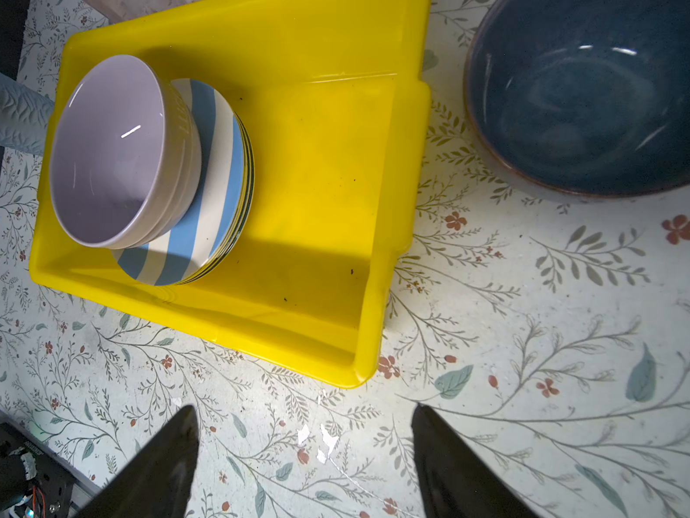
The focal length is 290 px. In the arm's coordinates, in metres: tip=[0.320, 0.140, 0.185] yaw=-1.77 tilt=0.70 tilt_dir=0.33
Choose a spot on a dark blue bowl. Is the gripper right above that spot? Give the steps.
Dark blue bowl: pixel (601, 99)
Going straight down, the gripper lands at: (357, 368)
Gap right in the image ~ 0.158 m
Gap up in the image ~ 0.164 m
Image right, in the arm's axes = (cos(yaw), sin(yaw)) = (cos(-1.77), sin(-1.77)) = (-0.198, -0.980)
Image up, in the arm's axes = (-sin(yaw), cos(yaw)) = (0.980, -0.198)
Move = gap right * image right + gap up * image up = 0.158 * (-0.198, -0.980) + 0.164 * (0.980, -0.198) = (0.129, -0.187) m
Goal = tip + move = (0.320, 0.140) + (0.129, -0.187) = (0.449, -0.047) m
Distance to move = sqrt(0.129**2 + (-0.187)**2) = 0.227 m
Lined up (within 0.02 m)? 0.227 >= 0.02, so no
